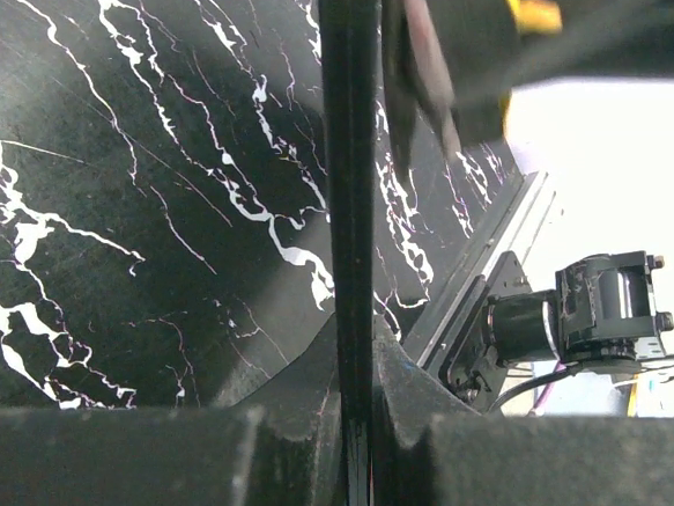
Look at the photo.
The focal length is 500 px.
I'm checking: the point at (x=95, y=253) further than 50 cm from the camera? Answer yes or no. no
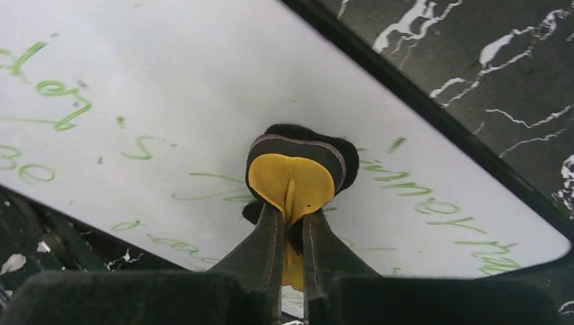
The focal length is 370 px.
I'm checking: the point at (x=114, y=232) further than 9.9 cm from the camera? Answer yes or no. yes
